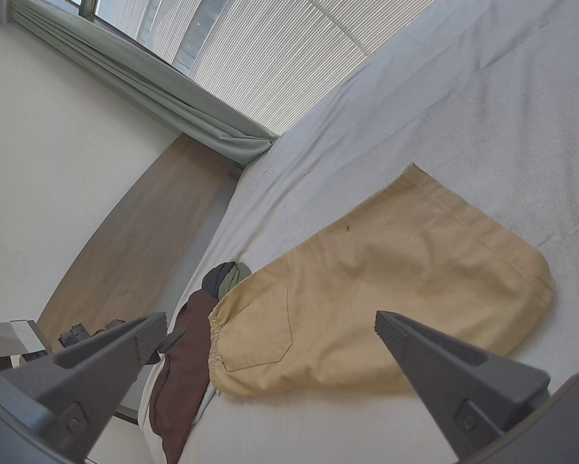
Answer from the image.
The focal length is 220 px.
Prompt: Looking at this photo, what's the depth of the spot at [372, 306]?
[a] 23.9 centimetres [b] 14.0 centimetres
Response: [a]

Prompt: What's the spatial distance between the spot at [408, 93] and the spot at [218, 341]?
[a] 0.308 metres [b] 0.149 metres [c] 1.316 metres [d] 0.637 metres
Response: [d]

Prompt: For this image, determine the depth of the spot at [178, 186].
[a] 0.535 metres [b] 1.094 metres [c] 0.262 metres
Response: [b]

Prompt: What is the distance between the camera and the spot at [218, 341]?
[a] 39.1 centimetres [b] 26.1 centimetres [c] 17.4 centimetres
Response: [a]

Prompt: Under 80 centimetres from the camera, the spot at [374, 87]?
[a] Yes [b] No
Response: [a]

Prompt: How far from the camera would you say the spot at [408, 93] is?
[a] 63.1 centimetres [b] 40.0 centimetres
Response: [b]

